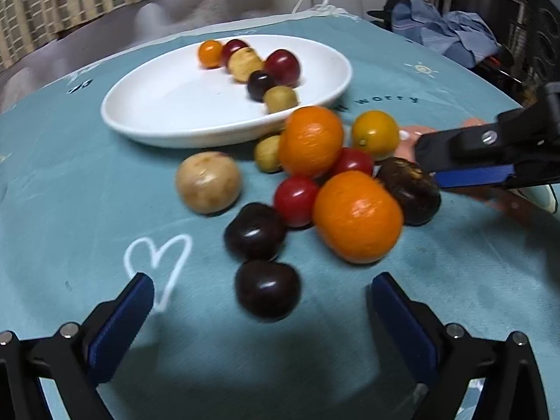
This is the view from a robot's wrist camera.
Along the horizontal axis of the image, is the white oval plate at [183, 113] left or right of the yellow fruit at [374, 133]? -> left
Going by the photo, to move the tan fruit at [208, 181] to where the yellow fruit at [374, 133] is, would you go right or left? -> right
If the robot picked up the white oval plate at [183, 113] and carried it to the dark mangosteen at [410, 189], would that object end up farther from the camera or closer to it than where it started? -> closer
